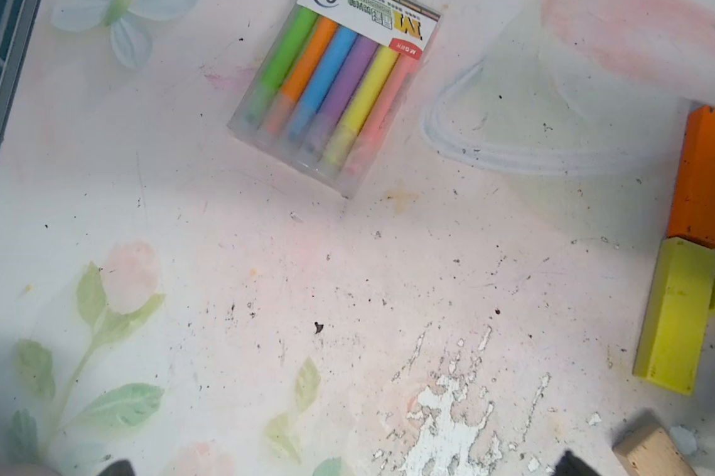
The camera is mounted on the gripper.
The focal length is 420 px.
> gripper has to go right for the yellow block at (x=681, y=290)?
Yes
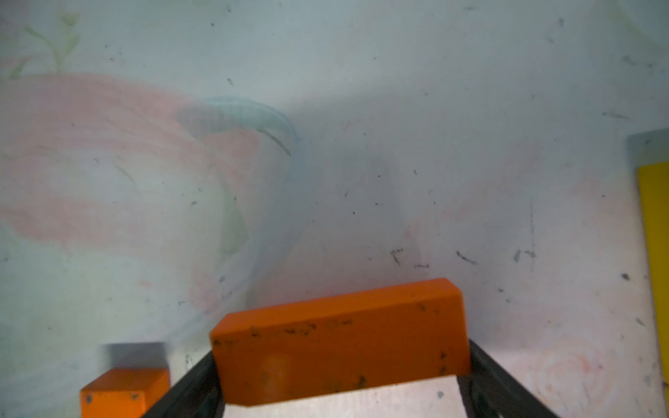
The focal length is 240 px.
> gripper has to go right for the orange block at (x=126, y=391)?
No
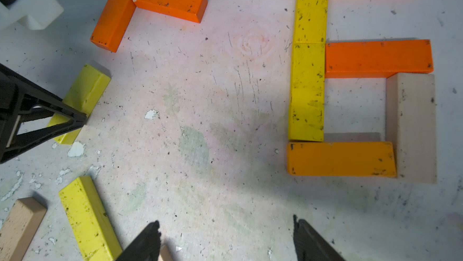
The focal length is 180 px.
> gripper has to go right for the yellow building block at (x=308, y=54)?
Yes
